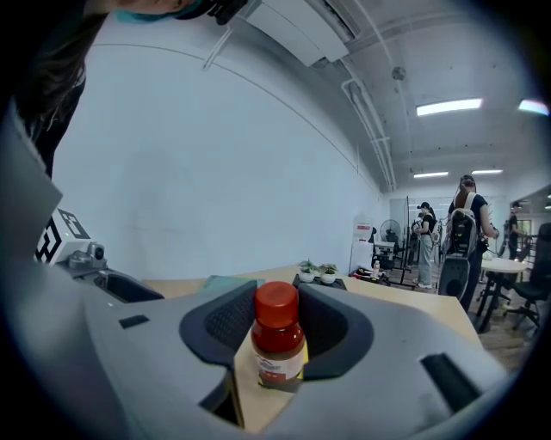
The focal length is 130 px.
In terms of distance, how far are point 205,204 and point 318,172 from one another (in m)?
1.159

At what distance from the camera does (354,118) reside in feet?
7.130

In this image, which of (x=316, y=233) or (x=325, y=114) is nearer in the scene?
(x=316, y=233)

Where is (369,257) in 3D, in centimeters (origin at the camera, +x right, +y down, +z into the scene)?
(152.3, 65.4, 177.2)

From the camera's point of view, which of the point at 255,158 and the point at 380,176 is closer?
the point at 255,158

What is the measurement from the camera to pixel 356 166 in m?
2.273

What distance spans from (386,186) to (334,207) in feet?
15.482

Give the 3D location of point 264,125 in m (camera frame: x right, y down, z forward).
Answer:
(-0.082, -0.710, 0.872)

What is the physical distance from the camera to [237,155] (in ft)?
2.423

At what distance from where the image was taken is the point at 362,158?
8.674 feet

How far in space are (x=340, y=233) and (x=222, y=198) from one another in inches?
60.75

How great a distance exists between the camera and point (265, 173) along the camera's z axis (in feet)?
2.868

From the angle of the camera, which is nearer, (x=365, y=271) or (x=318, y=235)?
(x=318, y=235)

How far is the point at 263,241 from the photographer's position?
852mm

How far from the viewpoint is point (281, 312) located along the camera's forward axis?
7.5 centimetres

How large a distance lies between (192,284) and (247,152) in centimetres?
81.0

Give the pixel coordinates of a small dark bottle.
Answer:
(278,344)

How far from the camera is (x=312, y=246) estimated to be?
1.214 m
